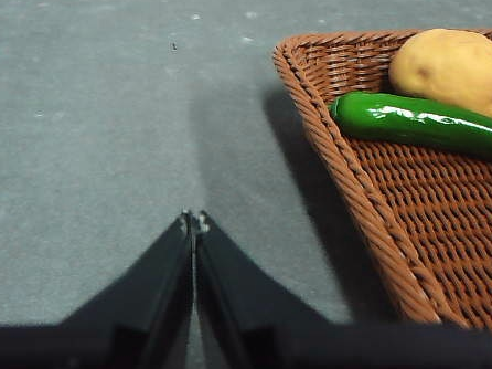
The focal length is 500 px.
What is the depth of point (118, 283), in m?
0.093
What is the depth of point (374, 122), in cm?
32.9
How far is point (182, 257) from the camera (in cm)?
10.5
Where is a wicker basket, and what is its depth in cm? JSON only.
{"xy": [446, 222], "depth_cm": 27.6}
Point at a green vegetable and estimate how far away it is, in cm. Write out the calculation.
Position in the image: (365, 115)
Endpoints: (433, 145), (442, 103)
Apparent span = sqrt((442 - 433)**2 + (145 - 103)**2) = 43 px
True span ~ 2.8 cm
Depth = focal length * true span / apparent span = 500 * 2.8 / 43 = 32.6 cm
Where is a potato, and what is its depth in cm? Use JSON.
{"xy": [458, 67], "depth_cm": 32.2}
